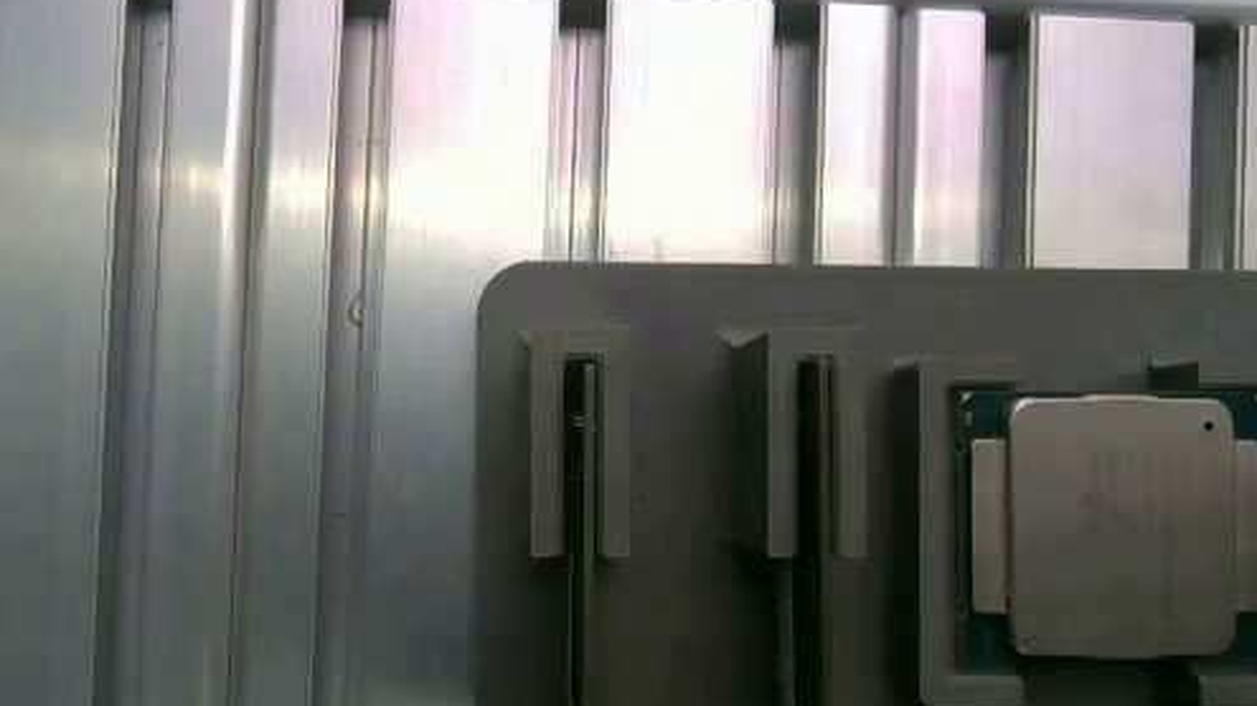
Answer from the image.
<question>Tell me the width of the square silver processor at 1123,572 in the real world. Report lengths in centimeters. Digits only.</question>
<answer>3.8</answer>
